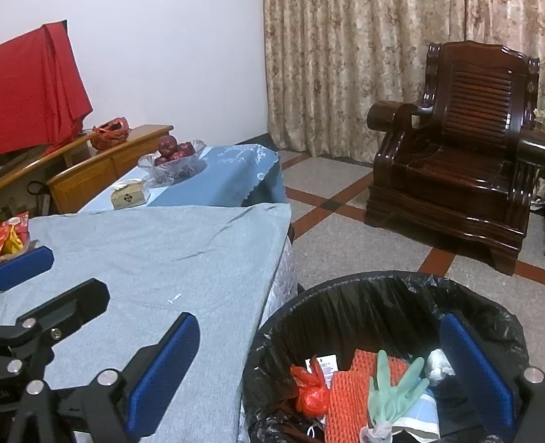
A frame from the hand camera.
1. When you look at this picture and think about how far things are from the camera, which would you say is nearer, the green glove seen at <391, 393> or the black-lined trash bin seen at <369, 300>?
The green glove
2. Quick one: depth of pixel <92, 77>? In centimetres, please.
154.1 centimetres
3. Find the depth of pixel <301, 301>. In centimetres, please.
41.8 centimetres
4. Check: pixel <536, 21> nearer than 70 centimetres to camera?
No
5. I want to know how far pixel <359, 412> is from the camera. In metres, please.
0.326 metres
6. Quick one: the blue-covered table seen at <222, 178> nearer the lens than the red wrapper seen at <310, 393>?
No
